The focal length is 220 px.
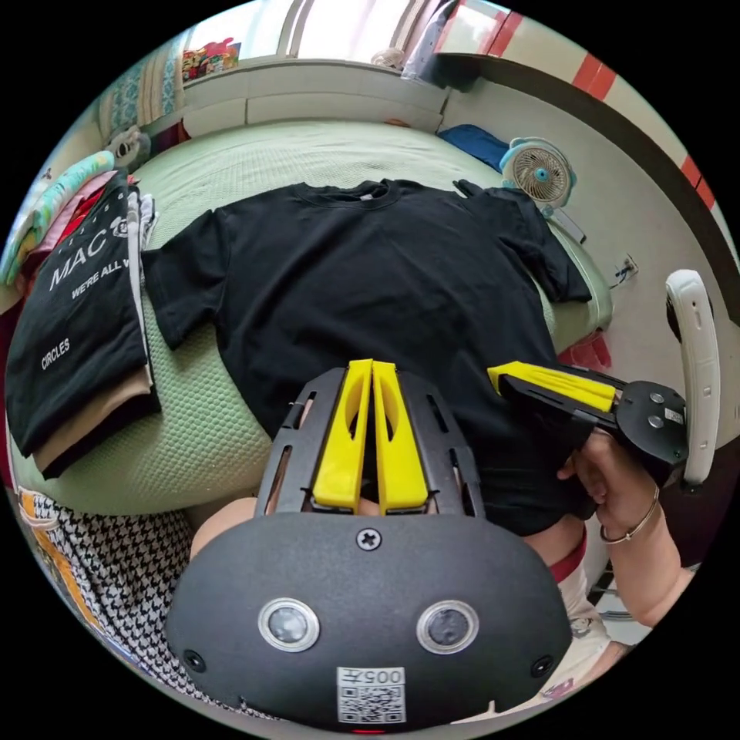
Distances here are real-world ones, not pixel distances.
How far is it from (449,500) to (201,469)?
0.267m

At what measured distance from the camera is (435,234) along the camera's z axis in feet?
1.115

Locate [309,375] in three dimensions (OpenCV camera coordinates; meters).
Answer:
(-0.066, 0.001, 0.220)

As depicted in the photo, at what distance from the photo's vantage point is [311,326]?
0.783ft

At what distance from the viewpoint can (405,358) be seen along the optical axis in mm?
245

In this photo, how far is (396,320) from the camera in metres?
0.258

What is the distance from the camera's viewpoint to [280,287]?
24.7cm

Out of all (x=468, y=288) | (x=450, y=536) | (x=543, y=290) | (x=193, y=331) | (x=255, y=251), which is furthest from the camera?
(x=543, y=290)

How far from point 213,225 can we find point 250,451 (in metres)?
0.350

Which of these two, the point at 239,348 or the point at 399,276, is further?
the point at 399,276

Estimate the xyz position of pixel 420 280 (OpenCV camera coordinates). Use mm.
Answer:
(68, -135, 287)

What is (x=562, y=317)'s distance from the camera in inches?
14.78

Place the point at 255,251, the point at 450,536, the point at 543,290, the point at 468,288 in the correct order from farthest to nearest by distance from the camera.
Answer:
1. the point at 543,290
2. the point at 468,288
3. the point at 255,251
4. the point at 450,536

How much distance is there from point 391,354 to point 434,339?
0.061m

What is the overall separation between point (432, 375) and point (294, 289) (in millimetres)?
200

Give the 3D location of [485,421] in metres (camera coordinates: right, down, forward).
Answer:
(0.125, 0.052, 0.219)

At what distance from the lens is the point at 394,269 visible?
0.288 meters

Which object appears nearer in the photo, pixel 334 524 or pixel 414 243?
pixel 334 524

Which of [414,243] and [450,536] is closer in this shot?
[450,536]

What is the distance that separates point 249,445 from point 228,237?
0.990 feet

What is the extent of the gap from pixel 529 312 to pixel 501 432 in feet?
0.782

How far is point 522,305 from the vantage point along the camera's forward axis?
0.311m

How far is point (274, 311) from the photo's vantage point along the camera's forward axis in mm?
238
